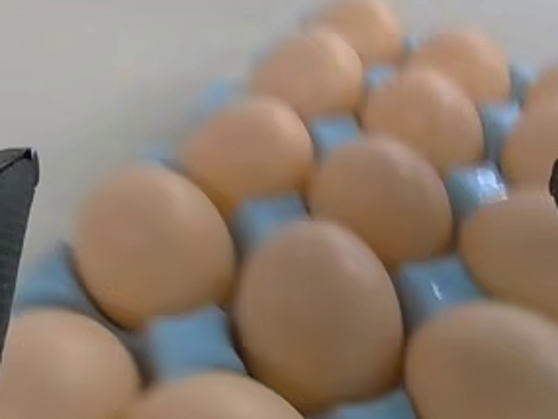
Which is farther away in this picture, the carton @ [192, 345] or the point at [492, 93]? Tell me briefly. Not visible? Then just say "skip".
The point at [492, 93].
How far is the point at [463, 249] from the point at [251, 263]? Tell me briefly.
The distance is about 5.9 centimeters.
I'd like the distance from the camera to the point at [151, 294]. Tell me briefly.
Close to 18.5 centimeters.
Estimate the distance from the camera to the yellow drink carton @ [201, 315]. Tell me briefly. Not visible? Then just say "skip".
skip
